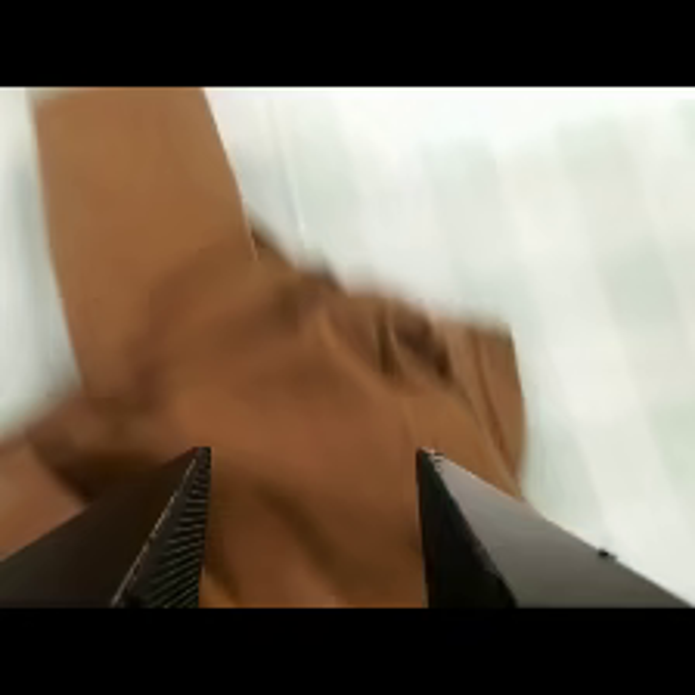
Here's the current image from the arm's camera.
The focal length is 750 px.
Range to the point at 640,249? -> 40.4 cm
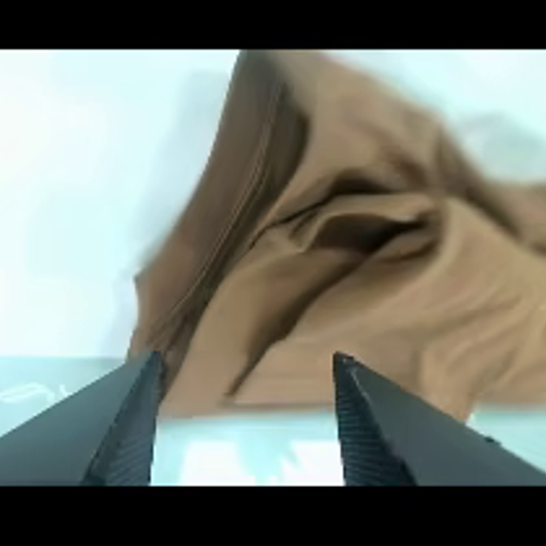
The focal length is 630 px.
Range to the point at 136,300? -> 30.7 cm
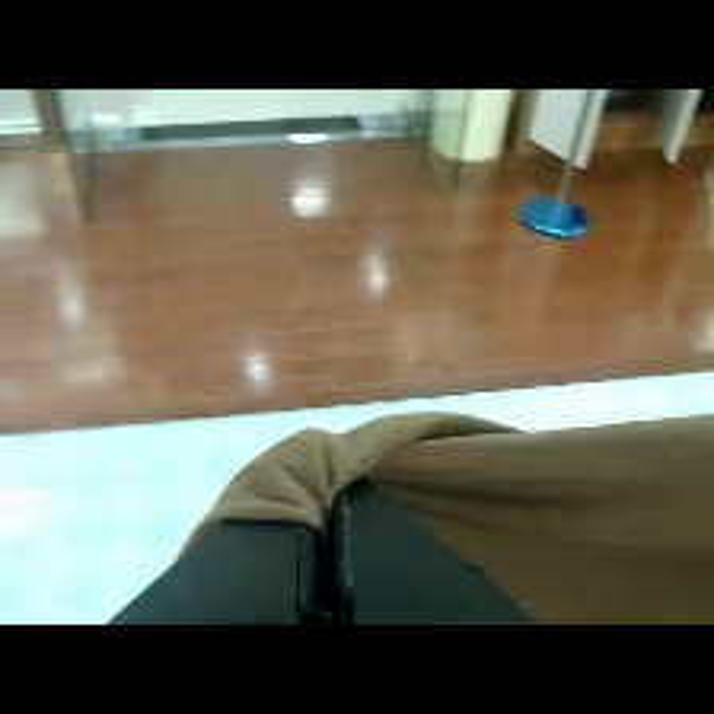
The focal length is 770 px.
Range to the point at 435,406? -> 99.0 cm
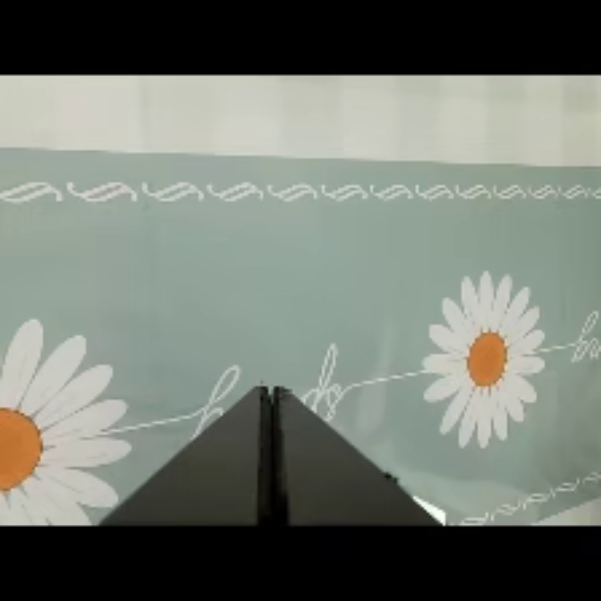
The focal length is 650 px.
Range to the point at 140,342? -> 31.7 cm
